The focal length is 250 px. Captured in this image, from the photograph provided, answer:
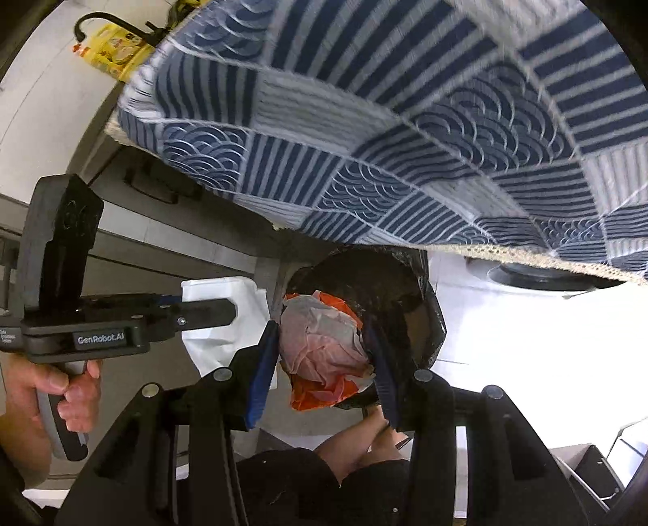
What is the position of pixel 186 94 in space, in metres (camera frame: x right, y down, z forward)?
(-0.082, -0.106, 0.107)

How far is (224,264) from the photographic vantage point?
944 millimetres

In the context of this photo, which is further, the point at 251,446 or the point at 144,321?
the point at 251,446

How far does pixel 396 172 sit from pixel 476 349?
775 millimetres

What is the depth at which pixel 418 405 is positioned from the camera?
0.065 metres

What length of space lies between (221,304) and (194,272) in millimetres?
775

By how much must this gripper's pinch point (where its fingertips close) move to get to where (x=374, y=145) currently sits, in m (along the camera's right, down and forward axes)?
(0.035, -0.119, 0.020)

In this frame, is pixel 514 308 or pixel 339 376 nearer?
pixel 339 376

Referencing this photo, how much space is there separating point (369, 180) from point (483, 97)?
0.444 ft

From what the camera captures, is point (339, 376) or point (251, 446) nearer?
point (339, 376)

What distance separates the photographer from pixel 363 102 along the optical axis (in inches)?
4.13

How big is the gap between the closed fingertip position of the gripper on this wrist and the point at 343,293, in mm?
301

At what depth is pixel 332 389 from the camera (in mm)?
92

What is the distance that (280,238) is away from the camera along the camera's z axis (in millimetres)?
1037

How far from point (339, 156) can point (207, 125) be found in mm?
103

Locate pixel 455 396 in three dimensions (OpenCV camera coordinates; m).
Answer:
(0.043, 0.041, 0.064)

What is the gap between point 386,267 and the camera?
385 millimetres

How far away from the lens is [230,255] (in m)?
0.964

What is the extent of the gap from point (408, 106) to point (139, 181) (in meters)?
0.399

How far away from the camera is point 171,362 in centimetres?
72.4

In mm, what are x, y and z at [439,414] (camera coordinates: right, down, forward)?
(34, 42, 56)

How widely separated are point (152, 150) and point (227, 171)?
0.073 meters

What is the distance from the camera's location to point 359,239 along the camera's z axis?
29.5cm

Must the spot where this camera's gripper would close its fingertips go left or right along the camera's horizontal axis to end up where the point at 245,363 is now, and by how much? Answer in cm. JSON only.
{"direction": "left", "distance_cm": 2.9}

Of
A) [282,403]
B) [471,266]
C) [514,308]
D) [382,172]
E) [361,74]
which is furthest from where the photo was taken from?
[282,403]

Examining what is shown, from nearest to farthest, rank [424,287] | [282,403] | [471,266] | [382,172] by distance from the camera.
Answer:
[382,172] → [424,287] → [471,266] → [282,403]

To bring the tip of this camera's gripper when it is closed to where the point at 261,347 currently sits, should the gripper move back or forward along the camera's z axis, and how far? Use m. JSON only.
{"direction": "back", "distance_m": 0.034}
